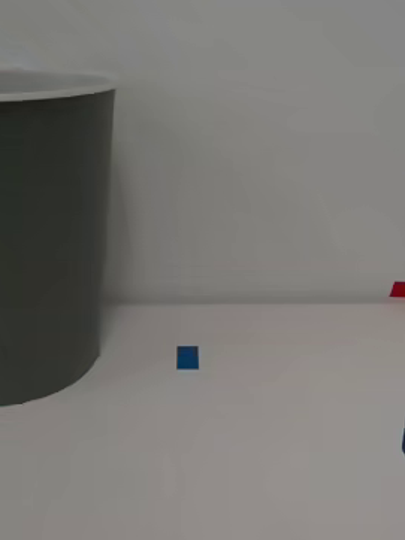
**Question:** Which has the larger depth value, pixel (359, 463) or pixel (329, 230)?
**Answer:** pixel (329, 230)

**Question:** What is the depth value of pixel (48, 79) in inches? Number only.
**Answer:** 19.9

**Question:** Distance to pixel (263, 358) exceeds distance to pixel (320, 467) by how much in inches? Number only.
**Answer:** 4.9

